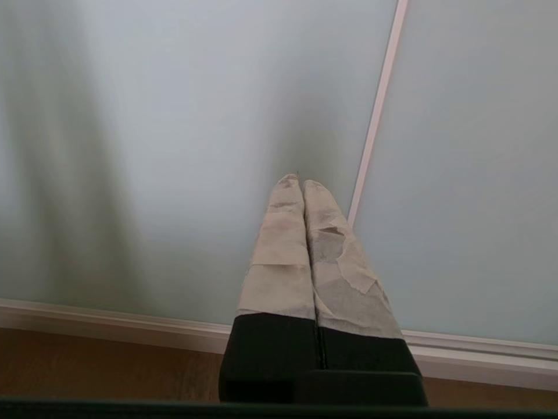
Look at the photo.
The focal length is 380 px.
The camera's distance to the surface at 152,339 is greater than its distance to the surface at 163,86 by 30cm.
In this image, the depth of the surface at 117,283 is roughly 76cm.
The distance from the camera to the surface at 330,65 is 51cm.
